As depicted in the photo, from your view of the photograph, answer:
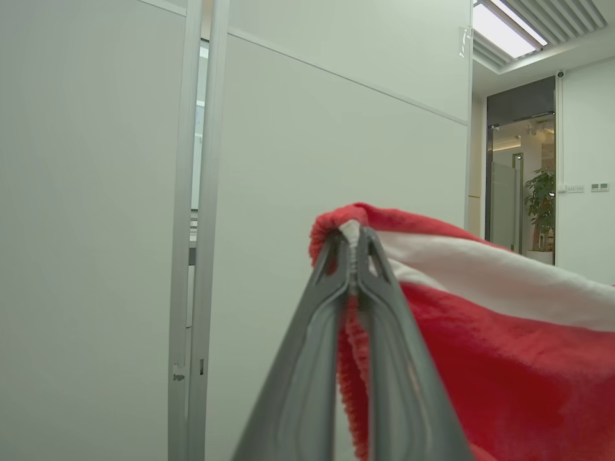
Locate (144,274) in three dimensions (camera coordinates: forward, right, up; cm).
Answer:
(66.9, -32.6, -8.8)

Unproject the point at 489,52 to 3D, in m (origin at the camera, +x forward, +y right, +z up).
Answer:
(2.986, 1.885, 1.857)

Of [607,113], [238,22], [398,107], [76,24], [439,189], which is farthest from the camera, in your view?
[607,113]

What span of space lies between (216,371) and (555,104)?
405.2 centimetres

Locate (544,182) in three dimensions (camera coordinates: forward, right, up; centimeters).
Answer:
(311.2, 257.8, 51.8)

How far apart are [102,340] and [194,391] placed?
0.720 feet

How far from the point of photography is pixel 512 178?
3460 millimetres

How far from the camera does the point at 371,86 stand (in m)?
0.95

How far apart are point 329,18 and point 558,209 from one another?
332.7 centimetres

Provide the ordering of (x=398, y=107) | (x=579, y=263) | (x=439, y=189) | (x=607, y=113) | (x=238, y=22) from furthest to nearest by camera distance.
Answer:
(x=579, y=263) > (x=607, y=113) > (x=439, y=189) > (x=398, y=107) > (x=238, y=22)

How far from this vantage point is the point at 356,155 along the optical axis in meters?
0.94

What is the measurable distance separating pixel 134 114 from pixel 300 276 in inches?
20.55

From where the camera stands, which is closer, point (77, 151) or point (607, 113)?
point (77, 151)

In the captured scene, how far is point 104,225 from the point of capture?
632 millimetres

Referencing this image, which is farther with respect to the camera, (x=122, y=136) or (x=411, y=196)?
(x=411, y=196)

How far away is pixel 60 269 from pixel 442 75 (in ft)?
4.22

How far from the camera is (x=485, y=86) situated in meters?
3.39

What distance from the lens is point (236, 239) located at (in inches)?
29.97

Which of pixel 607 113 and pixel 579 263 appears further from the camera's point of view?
pixel 579 263

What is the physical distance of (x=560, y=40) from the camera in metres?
2.67

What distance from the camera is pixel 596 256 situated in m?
2.86

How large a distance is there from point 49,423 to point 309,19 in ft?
3.49

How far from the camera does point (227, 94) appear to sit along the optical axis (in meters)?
0.74
